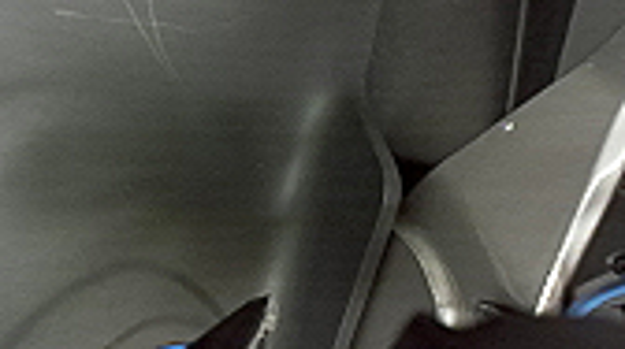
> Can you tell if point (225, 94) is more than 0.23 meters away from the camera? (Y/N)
N
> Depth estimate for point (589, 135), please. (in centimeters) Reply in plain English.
The camera is separated from point (589, 135) by 12.5 centimeters.
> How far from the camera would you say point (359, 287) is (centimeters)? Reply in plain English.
Looking through the camera, point (359, 287) is about 16.7 centimeters away.
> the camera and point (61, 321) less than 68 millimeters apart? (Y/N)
N
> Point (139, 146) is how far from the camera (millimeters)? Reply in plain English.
Relative to the camera, point (139, 146) sits at a depth of 148 millimeters.
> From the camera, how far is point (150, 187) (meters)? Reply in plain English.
Relative to the camera, point (150, 187) sits at a depth of 0.153 meters.
